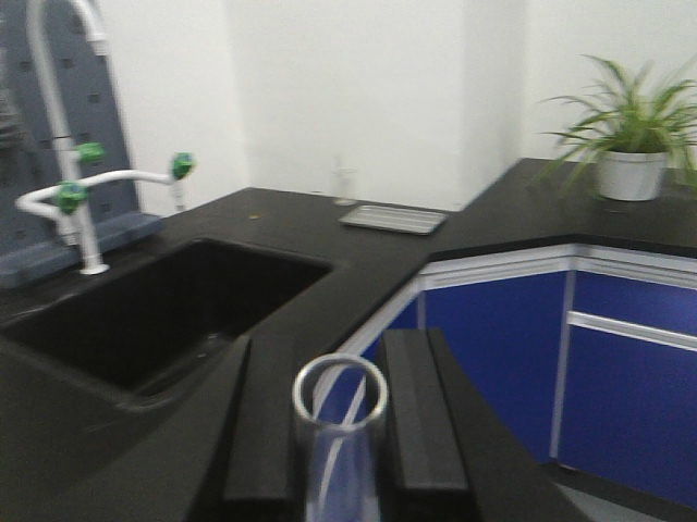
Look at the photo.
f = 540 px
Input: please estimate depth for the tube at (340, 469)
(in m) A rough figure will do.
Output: The tube at (340, 469) sits about 0.10 meters away.
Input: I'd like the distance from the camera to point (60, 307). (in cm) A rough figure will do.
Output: It's about 101 centimeters away.
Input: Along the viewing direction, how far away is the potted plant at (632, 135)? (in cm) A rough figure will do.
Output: 135 centimeters, roughly.
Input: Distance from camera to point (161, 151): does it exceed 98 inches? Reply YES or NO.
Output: NO.
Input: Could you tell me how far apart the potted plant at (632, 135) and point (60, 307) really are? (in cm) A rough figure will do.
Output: Close to 135 centimeters.
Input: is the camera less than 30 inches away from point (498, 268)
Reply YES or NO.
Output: NO.
